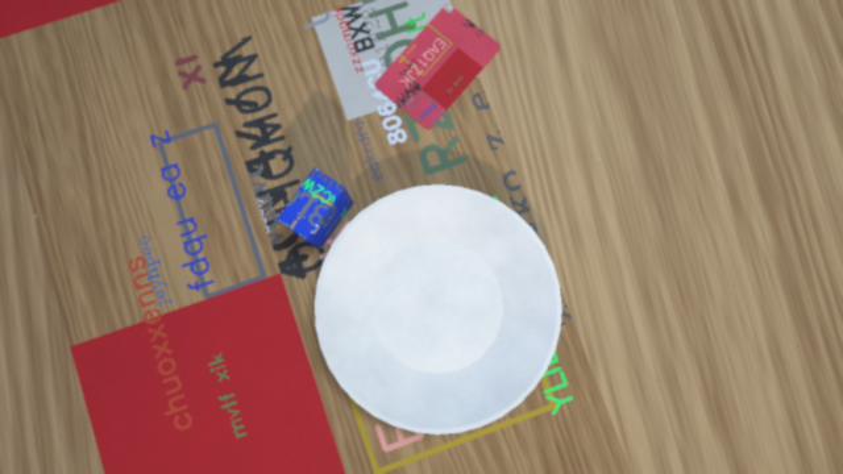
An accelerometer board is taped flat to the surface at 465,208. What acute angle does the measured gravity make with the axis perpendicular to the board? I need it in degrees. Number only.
33
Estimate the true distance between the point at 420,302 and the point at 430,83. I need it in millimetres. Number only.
161
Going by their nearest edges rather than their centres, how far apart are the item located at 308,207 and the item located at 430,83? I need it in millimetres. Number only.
75
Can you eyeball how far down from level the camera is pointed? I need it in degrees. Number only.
83
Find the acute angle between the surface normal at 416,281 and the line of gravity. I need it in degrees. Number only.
0
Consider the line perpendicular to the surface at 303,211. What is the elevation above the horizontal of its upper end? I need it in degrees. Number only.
90
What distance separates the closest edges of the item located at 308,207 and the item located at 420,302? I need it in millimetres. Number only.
9
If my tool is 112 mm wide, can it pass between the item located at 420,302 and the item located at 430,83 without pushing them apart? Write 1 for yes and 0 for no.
0
